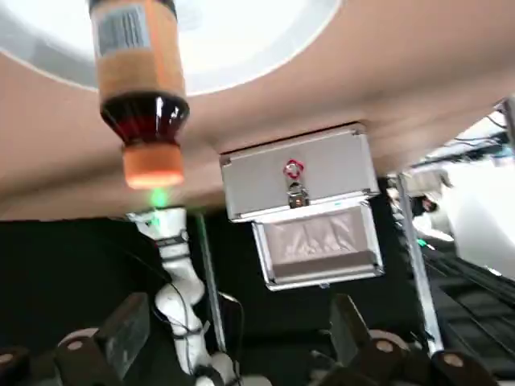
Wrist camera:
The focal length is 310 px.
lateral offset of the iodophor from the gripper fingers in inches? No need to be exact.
Left by 2in
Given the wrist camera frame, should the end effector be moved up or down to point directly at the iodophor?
Up
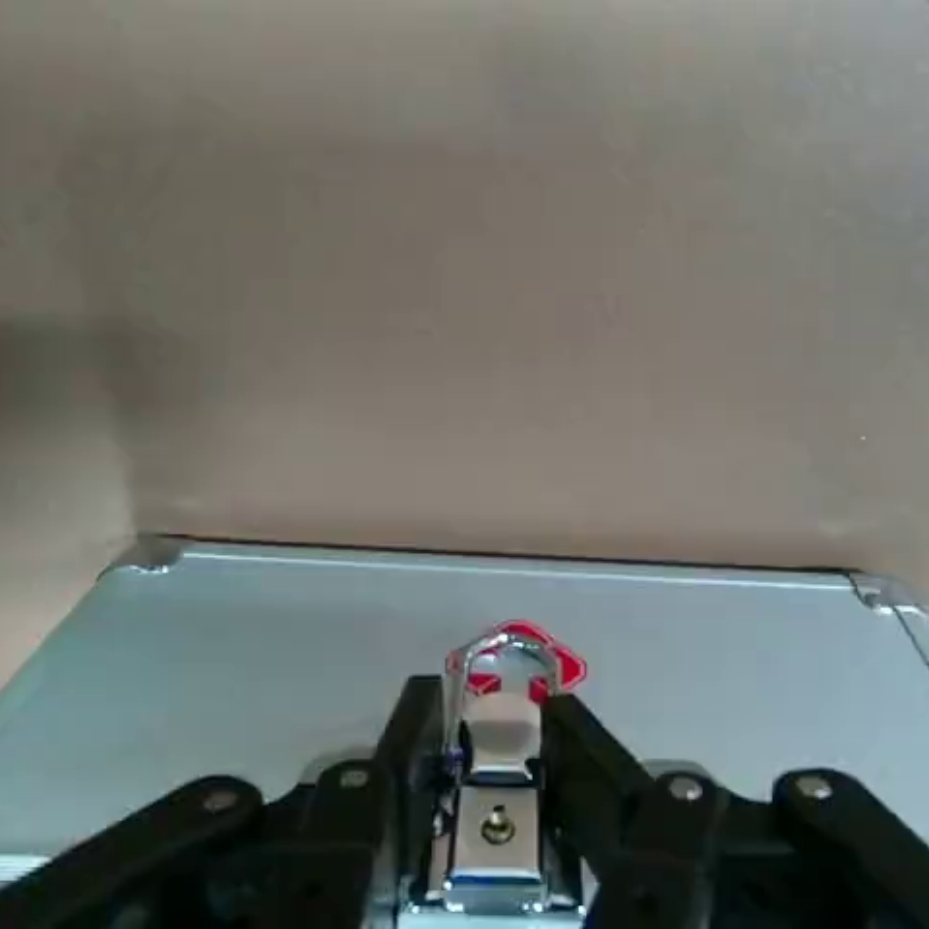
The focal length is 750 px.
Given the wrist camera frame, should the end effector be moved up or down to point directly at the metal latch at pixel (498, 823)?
Down
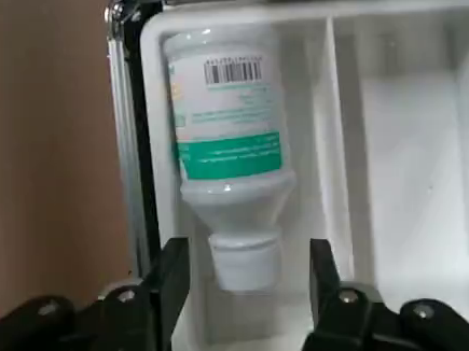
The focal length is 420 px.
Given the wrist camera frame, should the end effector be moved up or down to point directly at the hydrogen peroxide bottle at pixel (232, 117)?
Up
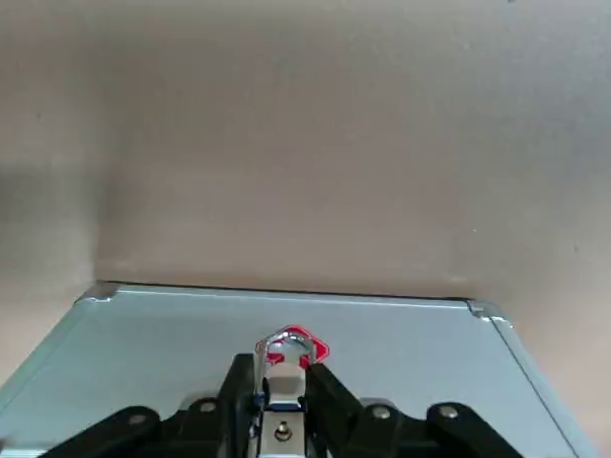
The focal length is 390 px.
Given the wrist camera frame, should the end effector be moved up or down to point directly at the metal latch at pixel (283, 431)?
Down
